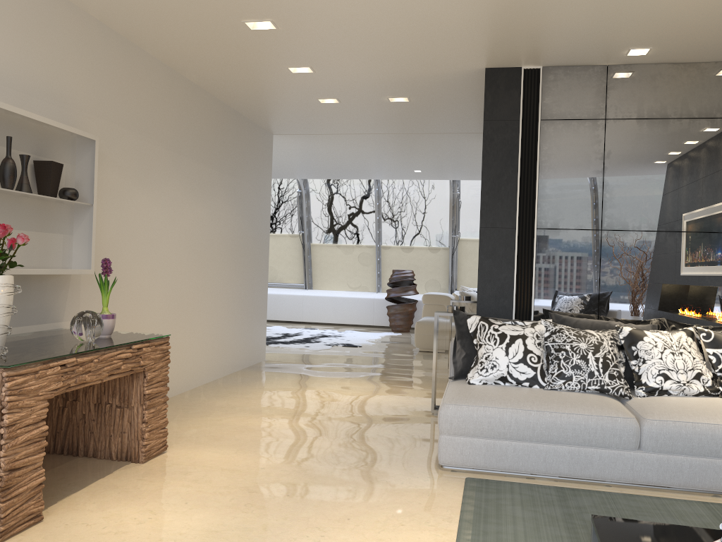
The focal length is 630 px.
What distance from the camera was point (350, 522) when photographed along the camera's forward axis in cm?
299

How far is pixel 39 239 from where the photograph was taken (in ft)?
12.0

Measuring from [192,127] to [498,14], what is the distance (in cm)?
307

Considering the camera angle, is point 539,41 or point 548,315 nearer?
point 539,41

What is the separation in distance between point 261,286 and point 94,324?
14.3 feet

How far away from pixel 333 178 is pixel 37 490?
31.0ft

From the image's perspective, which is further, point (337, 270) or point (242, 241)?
point (337, 270)

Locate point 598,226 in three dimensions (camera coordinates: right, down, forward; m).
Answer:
(1.88, -0.36, 4.96)

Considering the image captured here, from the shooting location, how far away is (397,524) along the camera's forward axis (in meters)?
3.00

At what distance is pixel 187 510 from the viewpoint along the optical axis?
10.1 ft

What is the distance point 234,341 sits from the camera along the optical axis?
7028mm

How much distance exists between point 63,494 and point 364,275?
34.2ft

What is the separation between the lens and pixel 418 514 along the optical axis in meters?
3.12

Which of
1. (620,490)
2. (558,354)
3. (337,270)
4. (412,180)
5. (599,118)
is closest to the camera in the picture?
(620,490)

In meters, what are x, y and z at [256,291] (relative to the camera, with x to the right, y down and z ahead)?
(-1.28, 0.25, 7.65)

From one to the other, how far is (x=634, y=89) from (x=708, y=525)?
10.7ft

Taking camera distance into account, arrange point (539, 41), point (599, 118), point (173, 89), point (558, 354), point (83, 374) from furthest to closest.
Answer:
1. point (173, 89)
2. point (599, 118)
3. point (539, 41)
4. point (558, 354)
5. point (83, 374)

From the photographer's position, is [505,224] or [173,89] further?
[173,89]

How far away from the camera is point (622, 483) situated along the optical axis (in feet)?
11.9

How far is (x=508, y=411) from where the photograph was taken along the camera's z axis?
3745 mm

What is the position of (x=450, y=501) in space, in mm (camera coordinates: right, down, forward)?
(473, 1221, 3317)

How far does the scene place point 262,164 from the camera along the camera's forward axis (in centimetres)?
770

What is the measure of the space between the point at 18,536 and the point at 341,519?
1.43m
